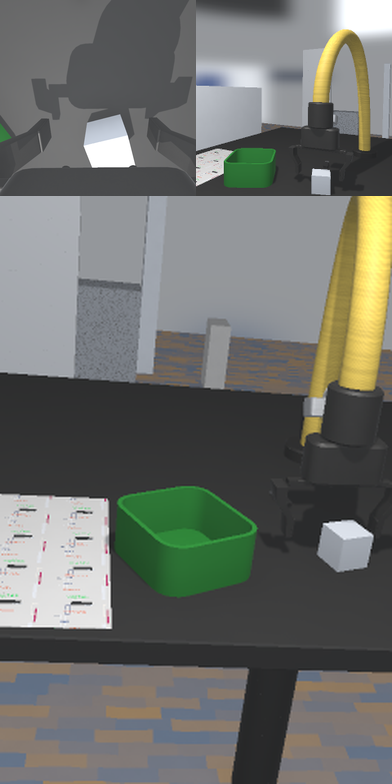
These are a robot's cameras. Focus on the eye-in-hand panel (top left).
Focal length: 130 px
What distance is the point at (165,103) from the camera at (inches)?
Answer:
About 6.1 in.
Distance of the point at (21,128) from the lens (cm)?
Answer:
About 16.6 cm.
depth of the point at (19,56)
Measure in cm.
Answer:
About 13.7 cm.
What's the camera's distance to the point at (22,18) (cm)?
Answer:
About 12.5 cm.
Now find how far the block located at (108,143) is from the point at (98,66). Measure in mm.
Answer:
About 80 mm.
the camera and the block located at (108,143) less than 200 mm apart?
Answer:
Yep.
